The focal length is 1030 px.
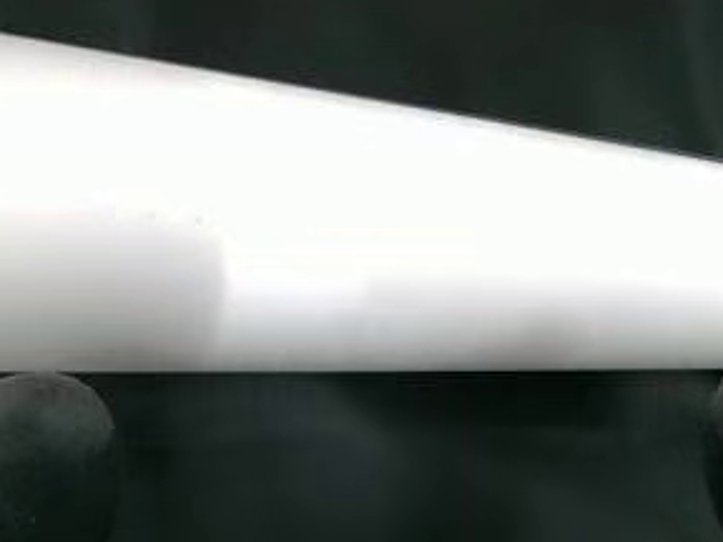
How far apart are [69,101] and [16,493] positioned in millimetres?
49

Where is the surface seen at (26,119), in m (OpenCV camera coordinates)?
(-0.034, -0.015, 0.104)

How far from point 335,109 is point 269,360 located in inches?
1.27

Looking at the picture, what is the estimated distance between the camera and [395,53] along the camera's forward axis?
175mm

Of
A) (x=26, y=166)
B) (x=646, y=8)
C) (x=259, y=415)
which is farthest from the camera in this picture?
(x=646, y=8)

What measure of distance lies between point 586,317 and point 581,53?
71mm

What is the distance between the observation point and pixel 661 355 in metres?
0.153

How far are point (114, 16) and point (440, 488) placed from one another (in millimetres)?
85

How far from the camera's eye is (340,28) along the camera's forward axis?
17.1 cm

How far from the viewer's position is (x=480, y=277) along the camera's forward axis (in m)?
0.135

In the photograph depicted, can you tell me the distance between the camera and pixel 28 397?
3.30 inches

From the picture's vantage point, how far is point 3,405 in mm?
81

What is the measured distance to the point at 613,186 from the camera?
144 mm

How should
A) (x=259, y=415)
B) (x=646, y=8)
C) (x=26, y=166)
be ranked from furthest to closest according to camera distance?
1. (x=646, y=8)
2. (x=259, y=415)
3. (x=26, y=166)

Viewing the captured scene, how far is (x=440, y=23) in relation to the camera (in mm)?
182

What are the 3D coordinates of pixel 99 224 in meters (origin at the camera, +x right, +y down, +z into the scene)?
(-0.027, -0.005, 0.107)

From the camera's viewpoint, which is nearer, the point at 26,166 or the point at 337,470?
the point at 26,166

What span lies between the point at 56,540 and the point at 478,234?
0.235 ft

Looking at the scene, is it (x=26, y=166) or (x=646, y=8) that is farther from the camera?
(x=646, y=8)

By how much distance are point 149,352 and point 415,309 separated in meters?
0.035

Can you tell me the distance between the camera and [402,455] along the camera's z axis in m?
0.150

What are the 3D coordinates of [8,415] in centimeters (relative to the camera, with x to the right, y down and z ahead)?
(-2.8, 1.1, 7.9)

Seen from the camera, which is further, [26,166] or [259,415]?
[259,415]
